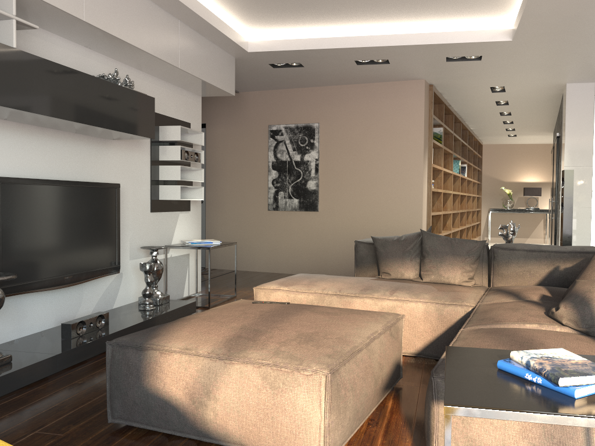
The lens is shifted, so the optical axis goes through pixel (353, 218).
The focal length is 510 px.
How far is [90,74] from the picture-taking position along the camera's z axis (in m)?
3.80

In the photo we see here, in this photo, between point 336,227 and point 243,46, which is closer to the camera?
point 243,46

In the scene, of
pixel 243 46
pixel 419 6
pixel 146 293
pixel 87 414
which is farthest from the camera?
pixel 243 46

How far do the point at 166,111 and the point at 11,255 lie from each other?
7.28 ft

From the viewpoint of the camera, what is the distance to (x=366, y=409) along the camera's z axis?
220 cm

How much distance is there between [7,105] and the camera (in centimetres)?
264

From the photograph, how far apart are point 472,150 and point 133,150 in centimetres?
779

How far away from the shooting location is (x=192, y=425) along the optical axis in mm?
2034

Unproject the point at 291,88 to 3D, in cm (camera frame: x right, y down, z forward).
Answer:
(-83, -174, 686)

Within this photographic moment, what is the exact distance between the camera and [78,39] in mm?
3551

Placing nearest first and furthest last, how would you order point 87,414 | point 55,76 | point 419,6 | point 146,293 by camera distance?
point 87,414
point 55,76
point 146,293
point 419,6

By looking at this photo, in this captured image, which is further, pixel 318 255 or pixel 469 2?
pixel 318 255

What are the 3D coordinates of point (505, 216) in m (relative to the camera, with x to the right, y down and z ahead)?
(3.86, -0.04, 12.98)

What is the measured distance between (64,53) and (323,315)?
2.68m

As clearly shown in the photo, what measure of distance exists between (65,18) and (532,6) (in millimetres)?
3253

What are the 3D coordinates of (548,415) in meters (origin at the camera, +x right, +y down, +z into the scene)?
(0.40, 0.41, 1.06)

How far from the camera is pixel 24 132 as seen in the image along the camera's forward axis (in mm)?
3217

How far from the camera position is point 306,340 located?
212 centimetres

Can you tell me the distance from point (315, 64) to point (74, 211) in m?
3.08

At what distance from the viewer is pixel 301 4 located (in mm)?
4406

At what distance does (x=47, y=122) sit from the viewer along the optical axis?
10.4ft

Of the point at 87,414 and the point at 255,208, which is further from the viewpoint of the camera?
the point at 255,208

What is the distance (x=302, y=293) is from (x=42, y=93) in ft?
6.40
